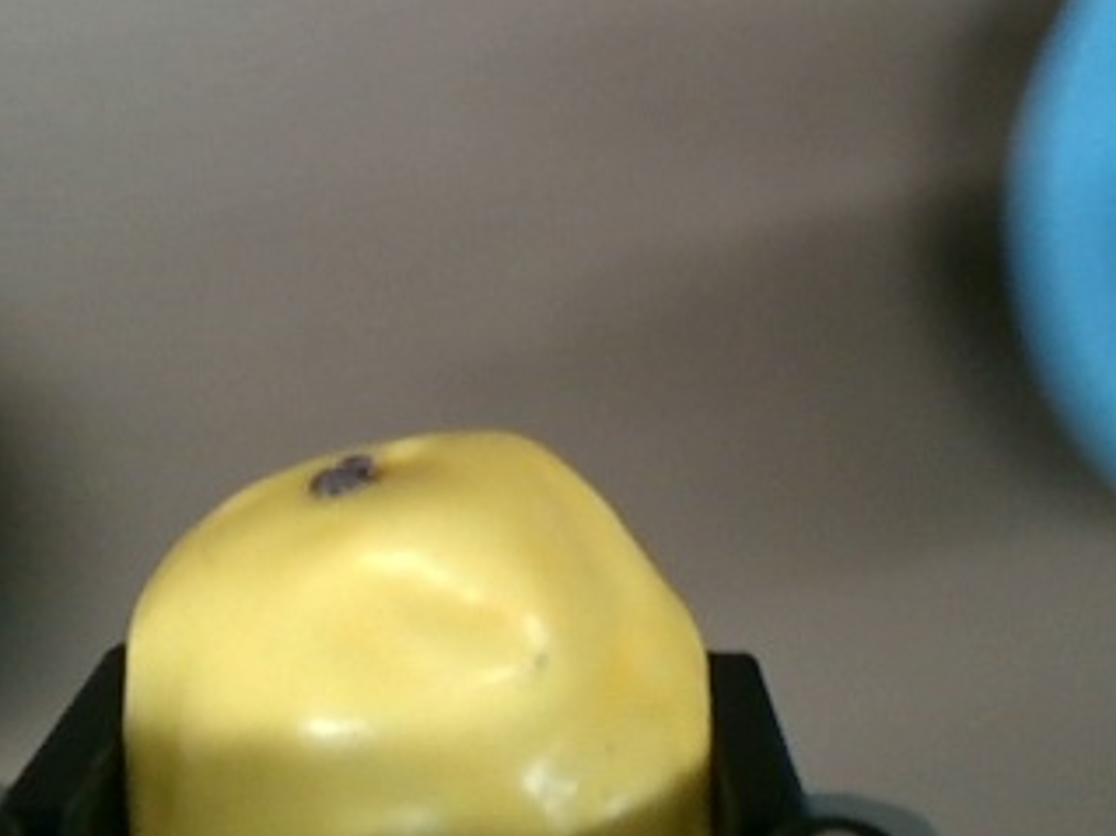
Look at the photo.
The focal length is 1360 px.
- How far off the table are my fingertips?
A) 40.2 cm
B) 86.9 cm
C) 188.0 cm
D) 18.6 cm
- D
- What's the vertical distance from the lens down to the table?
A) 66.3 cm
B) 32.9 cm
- B
